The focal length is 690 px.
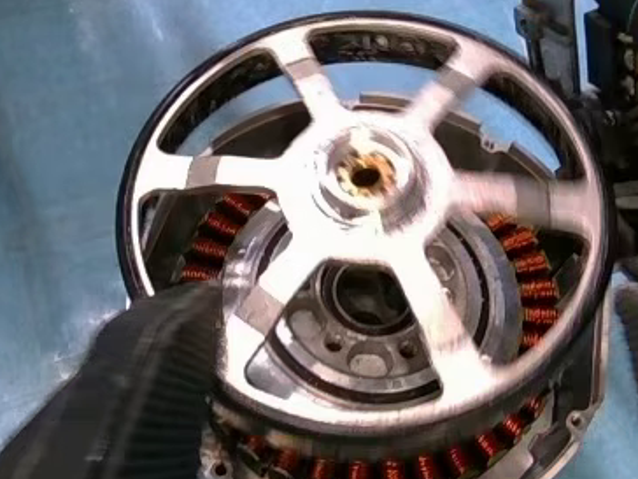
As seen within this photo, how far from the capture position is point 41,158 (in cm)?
18.0

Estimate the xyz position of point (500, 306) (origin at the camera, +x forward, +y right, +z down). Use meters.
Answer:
(0.120, 0.032, 0.012)

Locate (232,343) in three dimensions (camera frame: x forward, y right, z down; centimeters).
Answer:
(10.9, -1.3, 1.6)

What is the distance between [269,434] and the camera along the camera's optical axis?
0.348 ft

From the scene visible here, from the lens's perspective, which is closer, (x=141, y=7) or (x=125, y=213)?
(x=125, y=213)

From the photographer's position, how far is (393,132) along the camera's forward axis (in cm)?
11.5

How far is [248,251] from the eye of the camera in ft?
0.405

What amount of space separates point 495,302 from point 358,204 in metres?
0.032

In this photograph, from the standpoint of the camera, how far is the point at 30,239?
0.168 meters

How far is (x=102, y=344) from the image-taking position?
0.081m

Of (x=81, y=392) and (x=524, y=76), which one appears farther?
(x=524, y=76)

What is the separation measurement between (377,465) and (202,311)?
4.6 centimetres

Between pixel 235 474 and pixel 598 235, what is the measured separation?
7.3 cm

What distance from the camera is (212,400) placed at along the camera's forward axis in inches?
4.16

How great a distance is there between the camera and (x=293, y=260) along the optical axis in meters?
0.111

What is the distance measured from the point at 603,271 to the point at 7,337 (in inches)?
4.88

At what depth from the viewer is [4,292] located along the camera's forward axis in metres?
0.160

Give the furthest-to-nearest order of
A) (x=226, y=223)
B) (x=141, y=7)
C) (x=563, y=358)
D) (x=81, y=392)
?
(x=141, y=7) → (x=226, y=223) → (x=563, y=358) → (x=81, y=392)

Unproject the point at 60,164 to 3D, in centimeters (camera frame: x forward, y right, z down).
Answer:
(17.9, -6.6, -1.9)

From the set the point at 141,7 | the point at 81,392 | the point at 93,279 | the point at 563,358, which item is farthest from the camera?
the point at 141,7

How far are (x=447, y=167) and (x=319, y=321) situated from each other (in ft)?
0.114

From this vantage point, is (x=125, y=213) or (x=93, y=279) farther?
(x=93, y=279)
